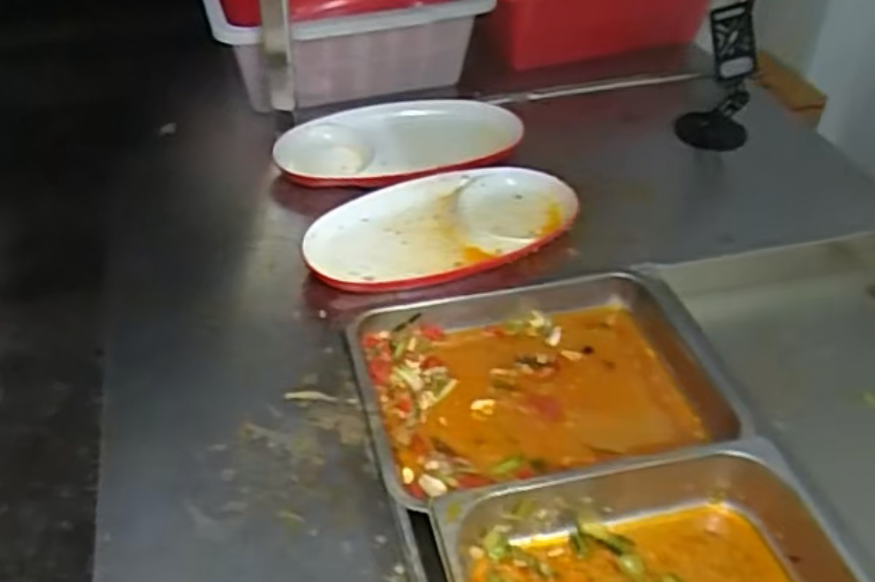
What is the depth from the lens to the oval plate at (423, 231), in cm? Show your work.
Edge pixels: (303, 260), (576, 192)
Physical size parallel to the image plane ≈ 33.4 cm
Apparent size = √((576 - 303)² + (260 - 192)²) = 281 px
Focal length ≈ 830 px
Depth = focal length × physical size / apparent size = 830 × 33.4 / 281 = 98.7 cm
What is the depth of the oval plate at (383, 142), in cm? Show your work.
Edge pixels: (273, 163), (523, 122)
Physical size parallel to the image plane ≈ 33.9 cm
Apparent size = √((523 - 273)² + (163 - 122)²) = 253 px
Depth = focal length × physical size / apparent size = 830 × 33.9 / 253 = 111.2 cm
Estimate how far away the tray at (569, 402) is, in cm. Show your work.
Edge pixels: (368, 419), (696, 344)
Physical size parallel to the image plane ≈ 33.7 cm
Apparent size = √((696 - 368)² + (419 - 344)²) = 336 px
Depth = focal length × physical size / apparent size = 830 × 33.7 / 336 = 83.2 cm
